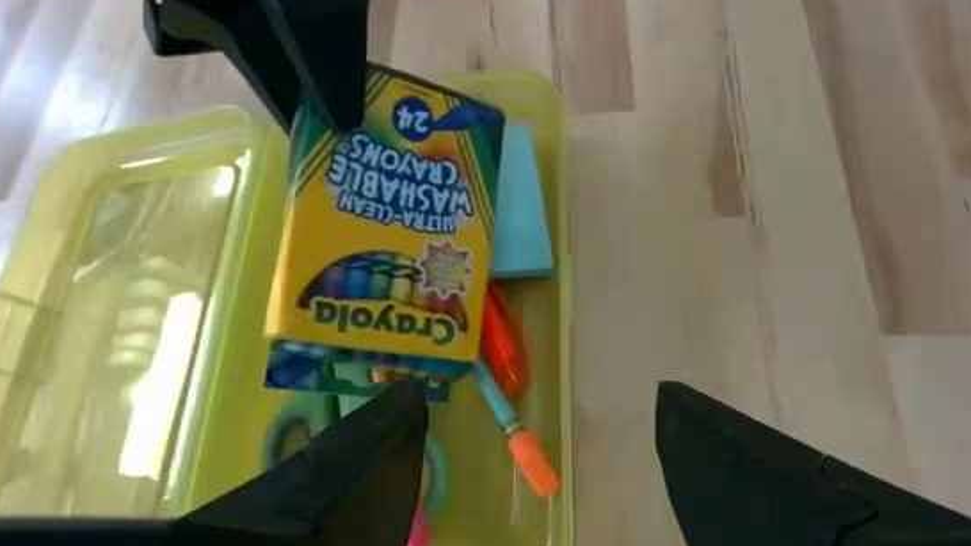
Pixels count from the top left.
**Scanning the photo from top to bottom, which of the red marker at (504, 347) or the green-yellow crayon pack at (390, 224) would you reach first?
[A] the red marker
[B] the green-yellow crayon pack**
[B] the green-yellow crayon pack

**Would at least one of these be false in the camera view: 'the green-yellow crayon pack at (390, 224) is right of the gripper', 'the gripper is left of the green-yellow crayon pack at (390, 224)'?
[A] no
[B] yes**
[B] yes

